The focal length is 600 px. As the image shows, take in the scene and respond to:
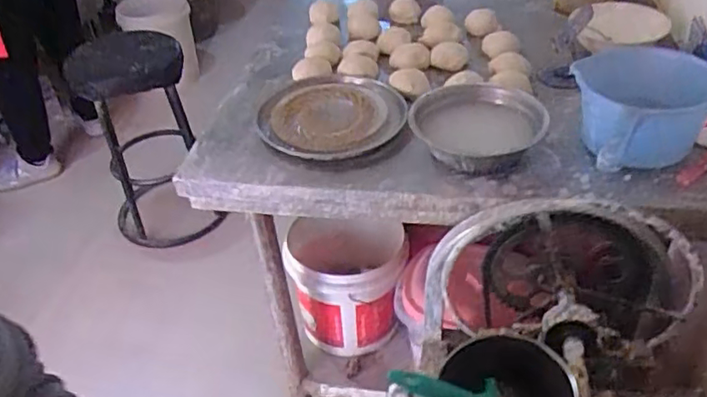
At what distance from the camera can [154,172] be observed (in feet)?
5.61

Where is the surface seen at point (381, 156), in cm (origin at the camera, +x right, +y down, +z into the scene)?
(4.2, -6.3, 88.9)

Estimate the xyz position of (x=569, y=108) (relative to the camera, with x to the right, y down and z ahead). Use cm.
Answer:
(35.2, -14.8, 97.3)

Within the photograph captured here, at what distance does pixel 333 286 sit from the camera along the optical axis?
46.01 inches

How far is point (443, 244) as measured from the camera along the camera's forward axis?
858mm

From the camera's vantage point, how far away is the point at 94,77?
4.902 ft

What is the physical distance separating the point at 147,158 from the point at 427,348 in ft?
3.56

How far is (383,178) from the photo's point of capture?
858mm

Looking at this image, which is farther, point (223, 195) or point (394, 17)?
point (394, 17)

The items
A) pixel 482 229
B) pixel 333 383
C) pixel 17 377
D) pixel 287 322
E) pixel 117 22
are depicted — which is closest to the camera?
pixel 17 377

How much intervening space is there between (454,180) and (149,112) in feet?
4.04

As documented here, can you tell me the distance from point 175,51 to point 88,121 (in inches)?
29.10

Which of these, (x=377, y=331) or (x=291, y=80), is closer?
(x=291, y=80)

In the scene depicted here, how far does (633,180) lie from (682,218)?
3.18 inches

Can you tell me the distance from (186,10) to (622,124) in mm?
2001

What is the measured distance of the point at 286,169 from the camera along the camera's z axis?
2.822 feet

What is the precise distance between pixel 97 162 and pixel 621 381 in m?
1.98

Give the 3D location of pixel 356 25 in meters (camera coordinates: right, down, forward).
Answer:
(0.006, -0.338, 1.165)

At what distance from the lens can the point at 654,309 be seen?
74.8 cm

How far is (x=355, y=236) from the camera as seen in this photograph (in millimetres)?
1323

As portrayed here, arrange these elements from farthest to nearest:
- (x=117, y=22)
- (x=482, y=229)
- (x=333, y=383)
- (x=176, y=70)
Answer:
1. (x=117, y=22)
2. (x=176, y=70)
3. (x=333, y=383)
4. (x=482, y=229)

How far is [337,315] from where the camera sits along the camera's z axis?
1.23m

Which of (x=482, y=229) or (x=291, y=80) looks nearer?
(x=482, y=229)
